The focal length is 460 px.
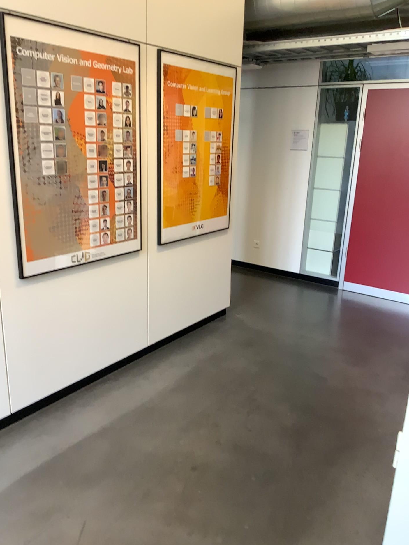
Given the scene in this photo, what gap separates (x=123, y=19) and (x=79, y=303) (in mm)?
1716

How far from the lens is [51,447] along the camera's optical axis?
8.06 ft

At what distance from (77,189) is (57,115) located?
0.42 m

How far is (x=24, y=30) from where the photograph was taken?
2245 mm

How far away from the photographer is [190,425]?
267 centimetres

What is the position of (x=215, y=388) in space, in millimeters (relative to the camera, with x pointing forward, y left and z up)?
(3076, -69, -767)

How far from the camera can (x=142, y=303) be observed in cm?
337

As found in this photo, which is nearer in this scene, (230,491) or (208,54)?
(230,491)

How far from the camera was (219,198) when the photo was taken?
3.83 m

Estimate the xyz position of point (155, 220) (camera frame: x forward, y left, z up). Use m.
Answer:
(3.32, 0.35, 0.37)

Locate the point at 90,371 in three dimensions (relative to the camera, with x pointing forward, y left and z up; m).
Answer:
(3.06, 0.75, -0.65)

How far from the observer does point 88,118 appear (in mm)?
2624

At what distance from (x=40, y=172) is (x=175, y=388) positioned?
5.19 feet

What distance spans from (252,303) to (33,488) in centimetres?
289

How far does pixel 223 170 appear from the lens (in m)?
3.76

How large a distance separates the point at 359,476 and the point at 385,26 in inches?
136

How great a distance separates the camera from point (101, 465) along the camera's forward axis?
2.33 metres

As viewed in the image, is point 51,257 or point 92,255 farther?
point 92,255

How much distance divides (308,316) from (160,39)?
8.85 feet

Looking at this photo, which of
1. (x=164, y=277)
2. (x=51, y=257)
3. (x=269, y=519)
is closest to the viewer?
(x=269, y=519)

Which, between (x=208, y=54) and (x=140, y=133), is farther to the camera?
(x=208, y=54)

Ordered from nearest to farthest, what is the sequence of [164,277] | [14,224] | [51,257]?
[14,224], [51,257], [164,277]

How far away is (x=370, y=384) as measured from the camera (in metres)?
3.21
